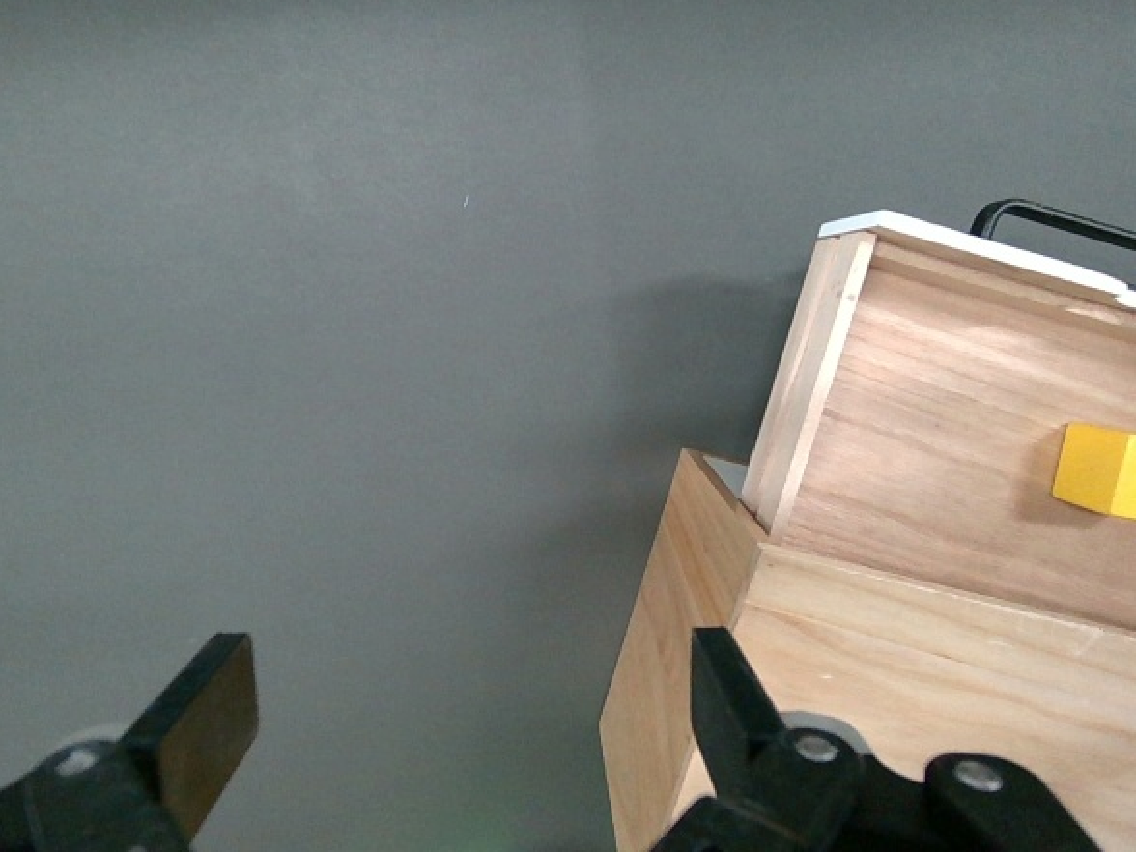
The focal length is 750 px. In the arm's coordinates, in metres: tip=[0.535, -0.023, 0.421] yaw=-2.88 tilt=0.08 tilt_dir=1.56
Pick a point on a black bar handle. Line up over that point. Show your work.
Black bar handle: pixel (1026, 209)
Spot straight below the gripper: (523, 383)
Gap right in the image ≈ 0.297 m
Gap up in the image ≈ 0.119 m
Image right, in the arm's axes = (cos(yaw), sin(yaw)) = (cos(-2.88), sin(-2.88)) = (-0.966, -0.259)
Image up, in the arm's axes = (-sin(yaw), cos(yaw)) = (0.259, -0.966)
Move = gap right · image right + gap up · image up = 0.297 · (-0.966, -0.259) + 0.119 · (0.259, -0.966) = (-0.256, -0.192) m
Goal = tip + move = (0.535, -0.023) + (-0.256, -0.192) = (0.279, -0.215) m
Distance to move = √((-0.256)² + (-0.192)²) = 0.320 m
Lined up before moving (within 0.02 m)? 0.320 ≥ 0.02, so no
